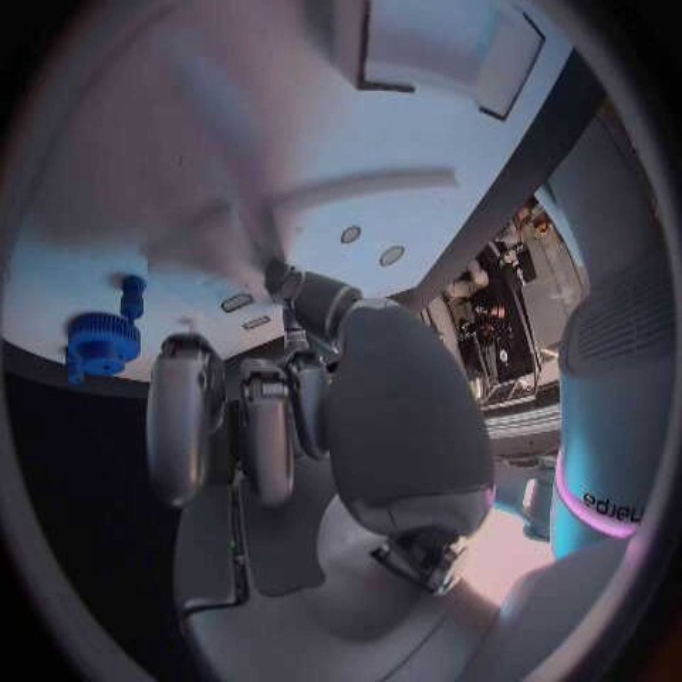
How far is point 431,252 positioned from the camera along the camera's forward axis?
0.558 ft

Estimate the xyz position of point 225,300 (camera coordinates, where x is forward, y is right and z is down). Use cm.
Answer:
(11.6, -7.5, -2.1)

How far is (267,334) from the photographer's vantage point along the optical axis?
208 mm

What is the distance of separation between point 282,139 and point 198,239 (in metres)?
0.05

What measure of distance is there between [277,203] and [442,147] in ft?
0.30

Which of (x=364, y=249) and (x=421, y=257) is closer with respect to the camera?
(x=364, y=249)

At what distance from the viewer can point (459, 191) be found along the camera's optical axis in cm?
10.5

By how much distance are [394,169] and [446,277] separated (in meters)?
0.25

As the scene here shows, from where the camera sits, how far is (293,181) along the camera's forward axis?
73 millimetres

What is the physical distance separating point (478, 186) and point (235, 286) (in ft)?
0.60

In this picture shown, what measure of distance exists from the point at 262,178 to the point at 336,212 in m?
0.04

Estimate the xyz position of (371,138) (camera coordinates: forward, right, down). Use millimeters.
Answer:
(66, 16, -71)

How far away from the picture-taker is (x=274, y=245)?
0.10 m

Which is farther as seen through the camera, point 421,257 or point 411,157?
point 421,257

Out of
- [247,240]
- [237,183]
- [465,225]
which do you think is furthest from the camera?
[465,225]

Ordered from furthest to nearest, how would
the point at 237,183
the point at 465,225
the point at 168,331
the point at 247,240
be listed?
the point at 465,225, the point at 168,331, the point at 247,240, the point at 237,183

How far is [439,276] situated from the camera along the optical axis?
26.3 centimetres

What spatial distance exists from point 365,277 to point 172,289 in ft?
0.49

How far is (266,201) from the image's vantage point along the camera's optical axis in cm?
7.6

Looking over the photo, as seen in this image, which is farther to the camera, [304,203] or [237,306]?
[237,306]

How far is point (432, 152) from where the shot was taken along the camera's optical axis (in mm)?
77

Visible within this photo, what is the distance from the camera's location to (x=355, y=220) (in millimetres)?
99

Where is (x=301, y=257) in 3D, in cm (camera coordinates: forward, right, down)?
(11.1, -2.1, -4.0)
